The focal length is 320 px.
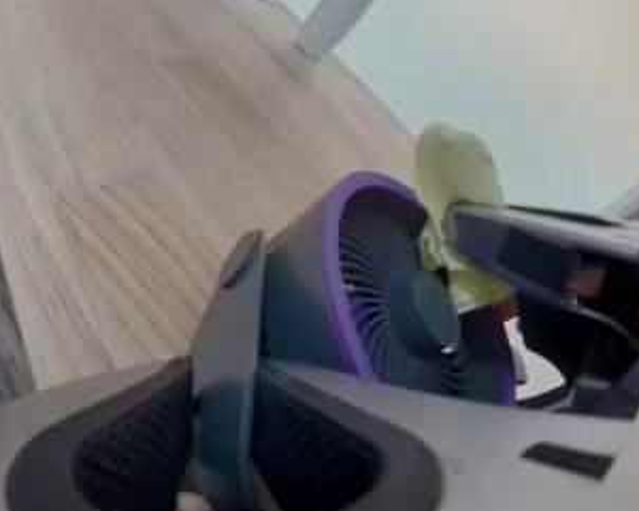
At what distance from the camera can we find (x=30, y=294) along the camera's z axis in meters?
0.11

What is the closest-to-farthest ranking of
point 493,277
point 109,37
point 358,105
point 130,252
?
point 130,252 < point 493,277 < point 109,37 < point 358,105

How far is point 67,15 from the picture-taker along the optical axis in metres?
0.18

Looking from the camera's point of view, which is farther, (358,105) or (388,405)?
(358,105)

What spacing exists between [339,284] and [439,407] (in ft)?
0.18

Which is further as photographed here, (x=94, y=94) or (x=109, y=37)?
(x=109, y=37)

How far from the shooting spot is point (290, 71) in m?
0.42

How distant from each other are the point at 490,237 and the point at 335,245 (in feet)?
0.28

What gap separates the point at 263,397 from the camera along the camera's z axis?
0.10m

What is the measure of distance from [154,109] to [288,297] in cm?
18.4

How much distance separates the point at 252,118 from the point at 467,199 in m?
0.20

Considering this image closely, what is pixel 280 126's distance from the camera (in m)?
0.32

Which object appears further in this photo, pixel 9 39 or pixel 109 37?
pixel 109 37

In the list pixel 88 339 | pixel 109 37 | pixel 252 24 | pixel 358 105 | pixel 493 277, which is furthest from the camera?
pixel 358 105

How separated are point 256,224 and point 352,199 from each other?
9.2 centimetres

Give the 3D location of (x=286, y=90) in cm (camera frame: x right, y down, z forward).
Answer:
(-3.3, -20.5, 37.2)

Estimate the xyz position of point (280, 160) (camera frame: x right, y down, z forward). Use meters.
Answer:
(-0.033, -0.085, 0.284)

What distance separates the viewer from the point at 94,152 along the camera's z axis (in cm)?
15.4

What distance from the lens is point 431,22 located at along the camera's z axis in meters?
0.85

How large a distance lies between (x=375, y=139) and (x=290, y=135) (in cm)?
21.7

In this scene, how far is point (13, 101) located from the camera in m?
0.12

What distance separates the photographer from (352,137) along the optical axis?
43.2 cm

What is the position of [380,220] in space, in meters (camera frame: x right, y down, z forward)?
(0.034, -0.019, 0.184)
